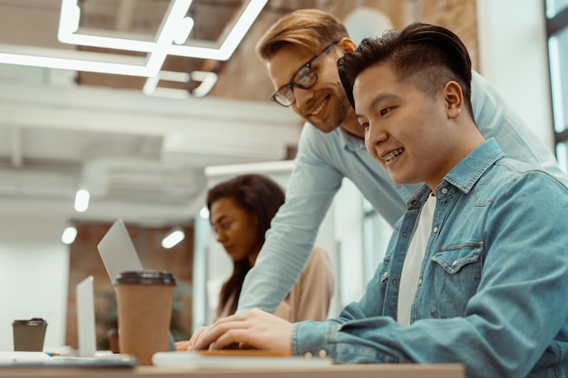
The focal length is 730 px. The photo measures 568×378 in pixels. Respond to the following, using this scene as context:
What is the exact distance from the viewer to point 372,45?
4.79 feet

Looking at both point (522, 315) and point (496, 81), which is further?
point (496, 81)

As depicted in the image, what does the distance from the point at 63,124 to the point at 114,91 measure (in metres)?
0.56

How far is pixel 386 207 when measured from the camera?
7.84 ft

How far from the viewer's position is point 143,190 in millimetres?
10375

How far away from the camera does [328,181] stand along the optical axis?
245cm

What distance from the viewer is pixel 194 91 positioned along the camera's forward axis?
33.8 feet

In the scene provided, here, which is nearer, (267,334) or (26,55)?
(267,334)

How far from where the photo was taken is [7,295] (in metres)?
11.0

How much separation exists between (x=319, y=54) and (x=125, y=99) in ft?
16.0

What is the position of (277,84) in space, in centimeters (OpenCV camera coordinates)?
(-2, -31, 220)

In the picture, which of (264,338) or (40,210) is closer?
(264,338)

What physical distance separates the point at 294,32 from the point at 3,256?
9.97 m

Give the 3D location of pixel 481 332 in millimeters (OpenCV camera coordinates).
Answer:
(267, 194, 989)

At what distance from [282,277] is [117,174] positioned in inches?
273

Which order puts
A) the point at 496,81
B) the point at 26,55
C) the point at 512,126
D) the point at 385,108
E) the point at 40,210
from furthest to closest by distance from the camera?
the point at 40,210 > the point at 496,81 > the point at 26,55 > the point at 512,126 > the point at 385,108

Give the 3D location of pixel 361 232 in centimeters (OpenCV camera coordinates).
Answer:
(71, 40, 671)

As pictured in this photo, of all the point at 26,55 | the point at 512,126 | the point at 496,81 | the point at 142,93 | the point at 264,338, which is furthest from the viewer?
the point at 142,93

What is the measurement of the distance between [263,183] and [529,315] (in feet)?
7.50

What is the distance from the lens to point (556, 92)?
4219 mm

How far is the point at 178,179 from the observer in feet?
31.0

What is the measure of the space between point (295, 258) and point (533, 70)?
2.63m

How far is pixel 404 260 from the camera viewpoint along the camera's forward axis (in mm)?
1471
